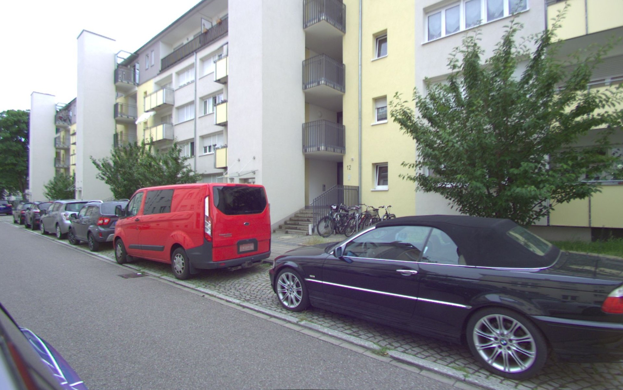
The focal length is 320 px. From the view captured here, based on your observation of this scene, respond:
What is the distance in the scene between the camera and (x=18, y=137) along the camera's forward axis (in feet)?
175

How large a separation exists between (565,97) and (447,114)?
2.37 metres

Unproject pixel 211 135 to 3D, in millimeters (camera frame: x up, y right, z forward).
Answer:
(4024, -6757, 22875)

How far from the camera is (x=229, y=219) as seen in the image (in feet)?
20.9

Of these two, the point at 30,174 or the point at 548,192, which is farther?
the point at 30,174

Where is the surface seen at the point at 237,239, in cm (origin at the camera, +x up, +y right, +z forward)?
(-88, -137, 646)

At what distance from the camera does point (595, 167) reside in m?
7.25

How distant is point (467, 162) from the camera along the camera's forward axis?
859 cm

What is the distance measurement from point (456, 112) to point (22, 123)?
71.7 metres

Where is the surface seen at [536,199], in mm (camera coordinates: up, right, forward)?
(-117, 5152, 7262)

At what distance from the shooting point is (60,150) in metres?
48.0

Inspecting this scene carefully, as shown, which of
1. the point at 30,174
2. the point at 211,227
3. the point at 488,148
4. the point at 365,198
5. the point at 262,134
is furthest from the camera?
the point at 30,174

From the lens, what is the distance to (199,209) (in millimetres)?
6226

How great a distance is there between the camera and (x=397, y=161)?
1329 cm

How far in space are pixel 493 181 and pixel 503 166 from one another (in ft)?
1.68

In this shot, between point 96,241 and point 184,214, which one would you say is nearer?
point 184,214

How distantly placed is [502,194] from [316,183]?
9706mm

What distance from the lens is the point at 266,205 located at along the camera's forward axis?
7265 millimetres

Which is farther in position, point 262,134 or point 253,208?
point 262,134

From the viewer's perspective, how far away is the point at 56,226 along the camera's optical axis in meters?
13.7

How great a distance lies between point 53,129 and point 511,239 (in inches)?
2314

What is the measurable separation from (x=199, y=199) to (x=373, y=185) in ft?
30.7

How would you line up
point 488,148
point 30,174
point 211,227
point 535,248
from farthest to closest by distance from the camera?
1. point 30,174
2. point 488,148
3. point 211,227
4. point 535,248
